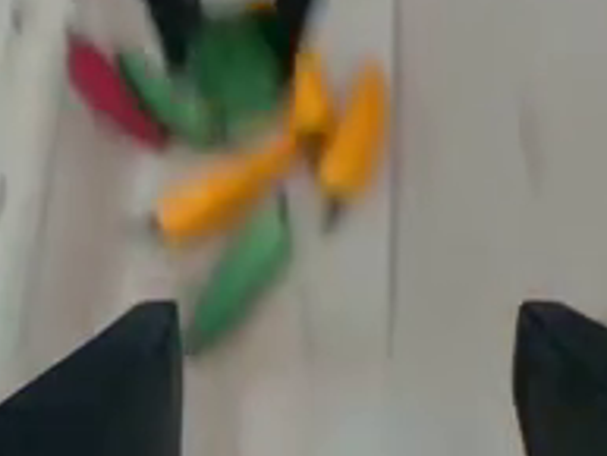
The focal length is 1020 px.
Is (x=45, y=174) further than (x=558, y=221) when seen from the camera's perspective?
Yes

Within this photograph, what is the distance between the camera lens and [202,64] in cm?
22.9

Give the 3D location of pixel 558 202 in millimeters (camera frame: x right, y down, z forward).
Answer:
(83, -9, 336)

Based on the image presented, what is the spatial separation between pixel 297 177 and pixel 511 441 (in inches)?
4.35

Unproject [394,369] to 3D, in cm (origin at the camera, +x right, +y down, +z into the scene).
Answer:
(2.8, 4.3, 31.9)

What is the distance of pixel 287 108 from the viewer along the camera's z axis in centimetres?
35.9

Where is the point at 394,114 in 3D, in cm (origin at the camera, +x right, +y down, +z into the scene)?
(3.1, -4.0, 35.6)

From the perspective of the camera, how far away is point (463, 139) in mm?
349

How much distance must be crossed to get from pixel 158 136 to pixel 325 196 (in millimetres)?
63

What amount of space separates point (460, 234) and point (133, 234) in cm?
11.0

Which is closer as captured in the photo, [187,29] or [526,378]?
[526,378]

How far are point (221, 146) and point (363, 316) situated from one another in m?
0.080

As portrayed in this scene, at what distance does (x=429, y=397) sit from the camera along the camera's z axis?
12.38 inches

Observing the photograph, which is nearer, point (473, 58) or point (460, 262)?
point (460, 262)

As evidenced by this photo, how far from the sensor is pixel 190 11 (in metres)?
0.221

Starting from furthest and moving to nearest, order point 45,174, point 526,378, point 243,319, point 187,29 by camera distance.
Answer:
1. point 45,174
2. point 243,319
3. point 187,29
4. point 526,378

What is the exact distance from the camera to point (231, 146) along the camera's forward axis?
357 mm

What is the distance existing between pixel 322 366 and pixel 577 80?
0.133 m

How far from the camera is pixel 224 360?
326 millimetres

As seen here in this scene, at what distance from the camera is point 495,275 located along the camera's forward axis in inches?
12.93

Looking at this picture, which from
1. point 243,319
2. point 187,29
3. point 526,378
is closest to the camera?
point 526,378

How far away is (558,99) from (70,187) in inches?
6.77

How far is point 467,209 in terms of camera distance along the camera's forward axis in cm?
33.9
